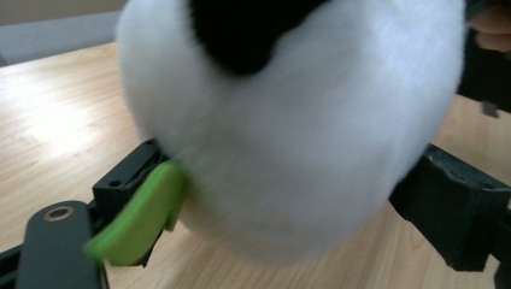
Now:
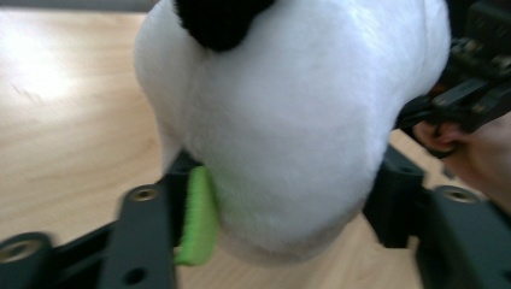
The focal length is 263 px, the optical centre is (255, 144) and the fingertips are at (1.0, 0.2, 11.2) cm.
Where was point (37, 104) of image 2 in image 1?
[33, 145]
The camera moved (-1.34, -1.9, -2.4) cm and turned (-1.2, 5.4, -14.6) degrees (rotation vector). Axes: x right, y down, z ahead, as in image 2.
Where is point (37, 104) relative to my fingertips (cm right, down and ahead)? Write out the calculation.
Match in image 1: (33, 145)
Lens distortion: small
With the camera's turn undone = (33, 145) rotated by (1.2, -5.4, 14.6) degrees = (-5, 75)
Disparity in x = -5 − 37 = -42 px
Pixels from centre = -5 − 255 = -260 px
Depth = (focal length × move right − pixels from centre × move ahead) ÷ disparity = (263 × (-1.34) − (-260) × (-2.4)) ÷ (-42) = (-352.42 − 624) ÷ (-42) = -976.42 ÷ (-42) = 23.2 cm
Right of the camera ≈ -19.5 cm
Down from the camera ≈ -3.6 cm
Offset = (right, down, depth) − fingertips = (-19.5, -3.6, 23.2) − (1.0, 0.2, 11.2) = (-20.5, -3.8, 12.0) cm
If I closed now, would that point be between the fingertips? no
